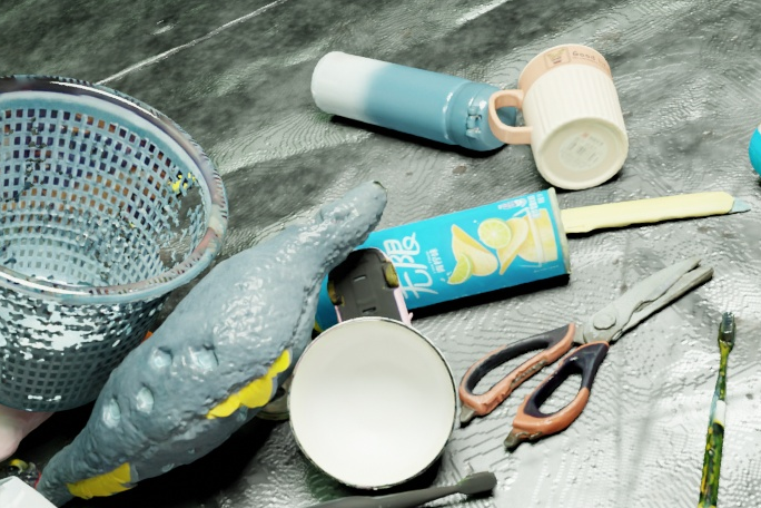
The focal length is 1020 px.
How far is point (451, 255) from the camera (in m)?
0.780
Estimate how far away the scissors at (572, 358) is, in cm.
74.3
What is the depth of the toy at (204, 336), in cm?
72.8
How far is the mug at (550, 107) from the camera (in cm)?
88.8
